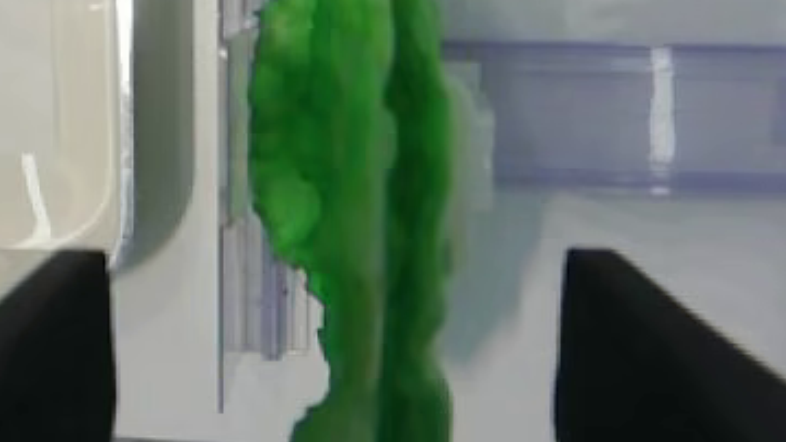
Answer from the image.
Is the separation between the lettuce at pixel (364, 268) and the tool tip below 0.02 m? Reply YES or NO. YES
